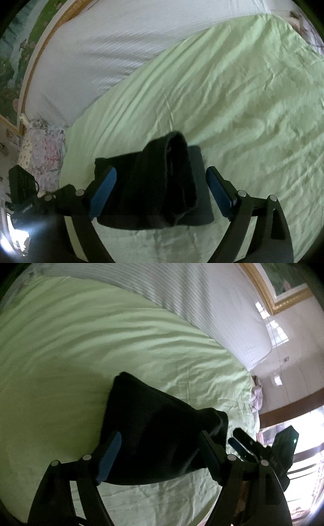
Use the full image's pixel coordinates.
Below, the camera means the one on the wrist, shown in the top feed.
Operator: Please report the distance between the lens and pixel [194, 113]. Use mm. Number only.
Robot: 234
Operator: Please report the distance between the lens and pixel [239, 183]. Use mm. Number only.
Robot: 143
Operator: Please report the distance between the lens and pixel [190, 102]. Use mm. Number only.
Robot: 246
